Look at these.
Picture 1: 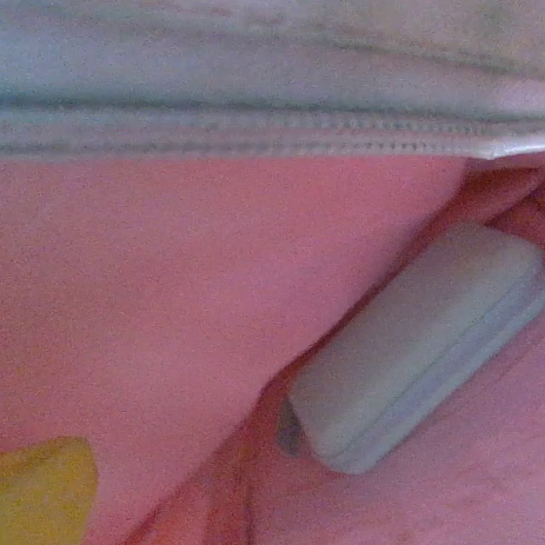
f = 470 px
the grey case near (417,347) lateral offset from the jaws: 53 mm to the right
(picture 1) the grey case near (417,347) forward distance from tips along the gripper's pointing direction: 137 mm
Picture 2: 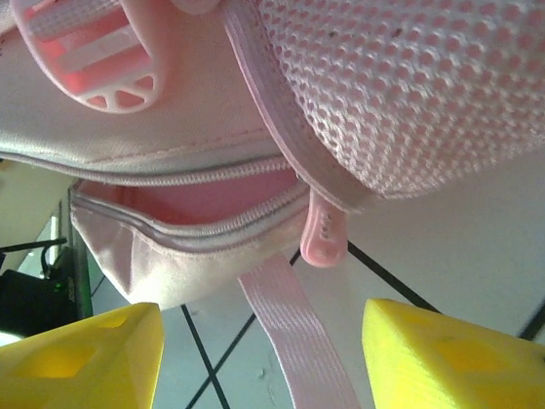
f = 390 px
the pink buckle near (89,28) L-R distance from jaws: 44 mm to the left
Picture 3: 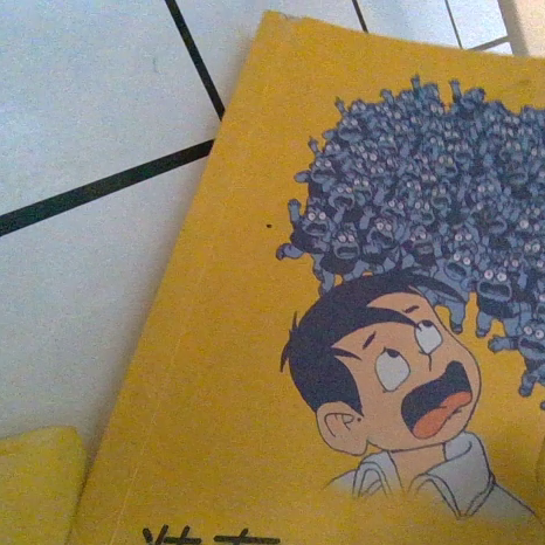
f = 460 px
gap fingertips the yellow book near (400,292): 45 mm
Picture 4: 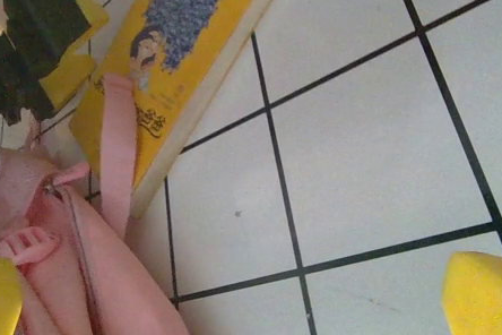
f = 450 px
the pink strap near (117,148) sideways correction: 80 mm to the left
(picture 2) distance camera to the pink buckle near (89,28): 96 mm
